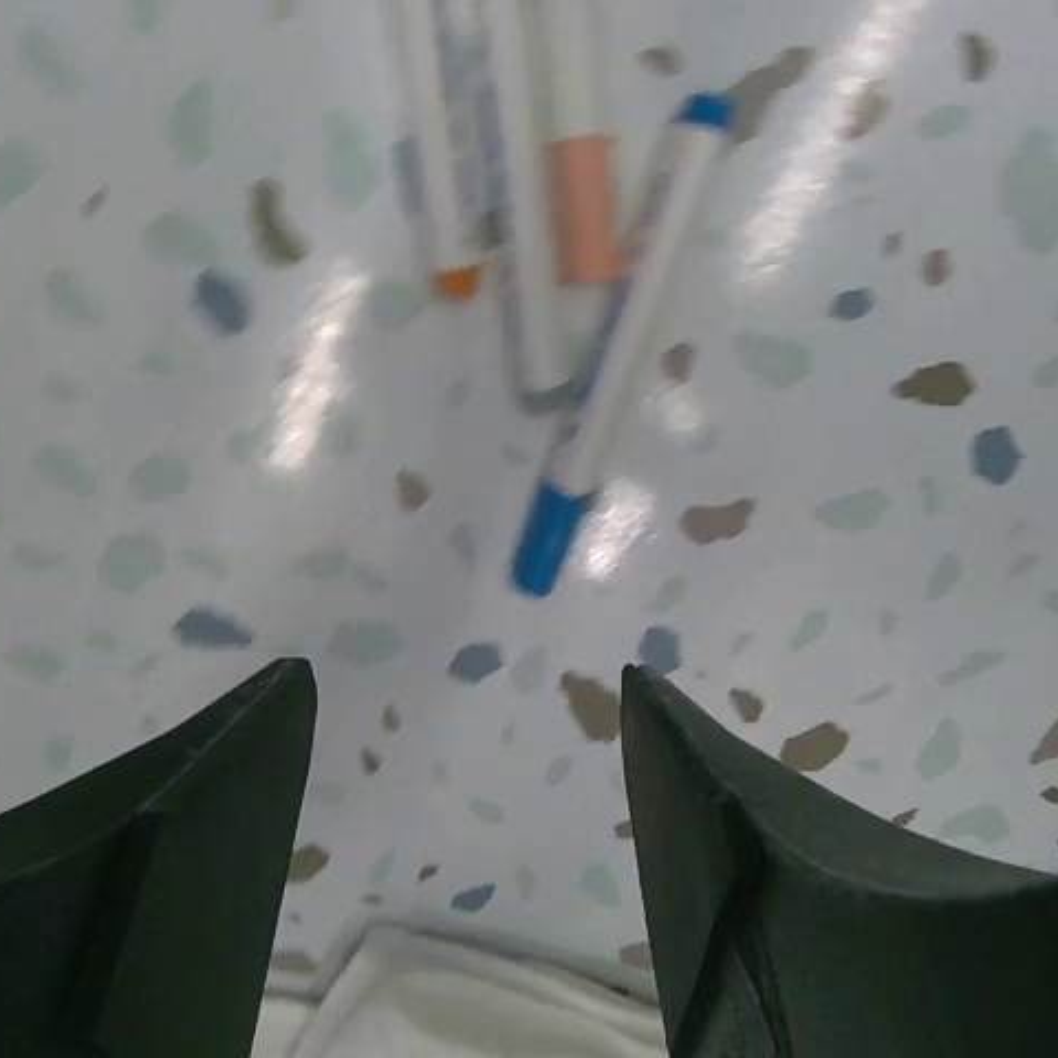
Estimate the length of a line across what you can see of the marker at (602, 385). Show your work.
Actual span ≈ 12.3 cm
Endpoints: (524, 592), (713, 95)
Span in the image = √((713 - 524)² + (592 - 95)²) = 532 px
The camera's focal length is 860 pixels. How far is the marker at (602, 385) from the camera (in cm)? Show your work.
Depth = focal length · actual span / span in the image = 860 · 12.3 / 532 = 19.9 cm
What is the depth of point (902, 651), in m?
0.241
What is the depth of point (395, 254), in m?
0.201
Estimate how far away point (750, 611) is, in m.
0.236
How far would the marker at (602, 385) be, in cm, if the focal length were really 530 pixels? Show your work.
Depth = focal length · actual span / span in the image = 530 · 12.3 / 532 = 12.3 cm
